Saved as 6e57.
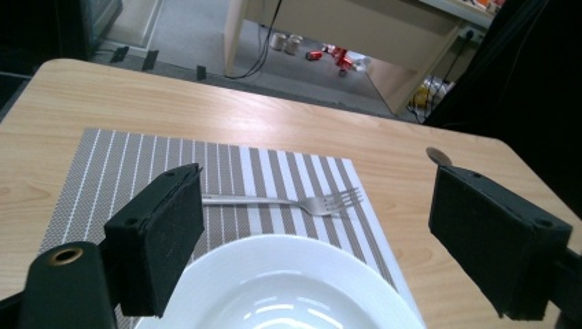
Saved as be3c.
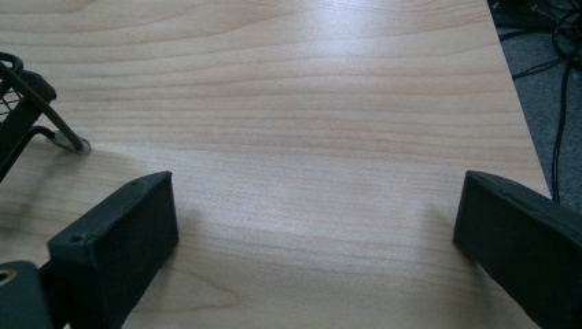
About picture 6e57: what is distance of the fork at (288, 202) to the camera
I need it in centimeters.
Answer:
30.7
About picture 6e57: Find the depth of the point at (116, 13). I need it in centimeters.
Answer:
166.1
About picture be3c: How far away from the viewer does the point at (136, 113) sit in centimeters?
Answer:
11.3
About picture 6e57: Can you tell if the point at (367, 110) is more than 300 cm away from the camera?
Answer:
No.
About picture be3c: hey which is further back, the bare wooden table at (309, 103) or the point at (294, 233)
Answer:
bare wooden table at (309, 103)
